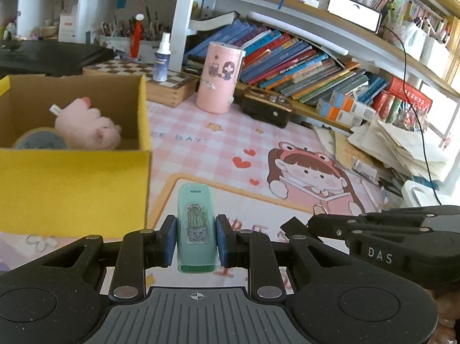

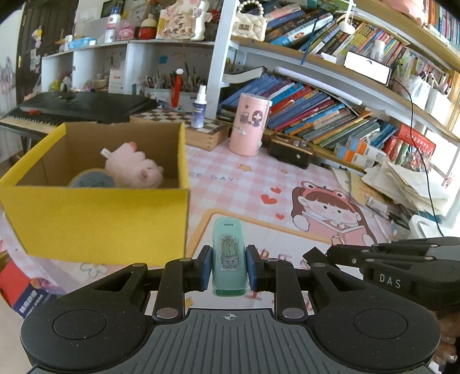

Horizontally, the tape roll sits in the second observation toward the left.
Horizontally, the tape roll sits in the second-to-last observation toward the left.
